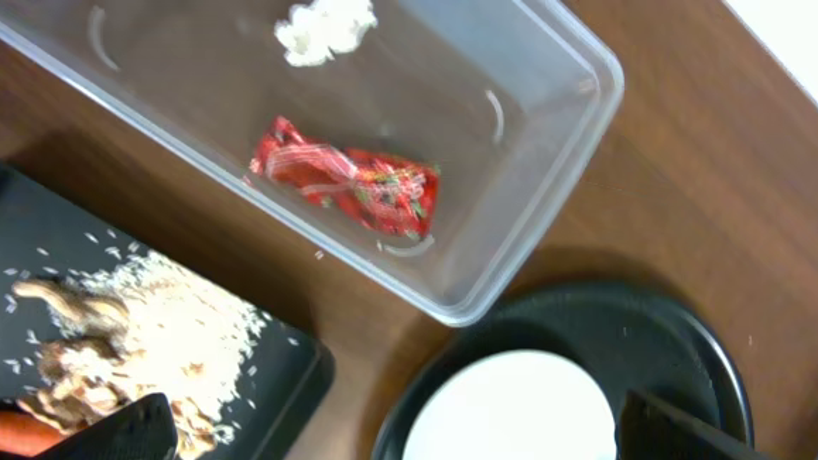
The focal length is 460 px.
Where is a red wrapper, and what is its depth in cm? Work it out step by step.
Pixel: (380, 185)
Edge pixels: (256, 149), (433, 208)
Span in the image = sqrt((433 - 256)**2 + (208 - 149)**2) = 187 px
Real span ~ 13.2 cm
Distance from the camera = focal length * real span / span in the image = 460 * 13.2 / 187 = 32.5 cm
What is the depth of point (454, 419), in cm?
37.2
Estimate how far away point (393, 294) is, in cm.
35.6
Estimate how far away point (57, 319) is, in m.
0.304
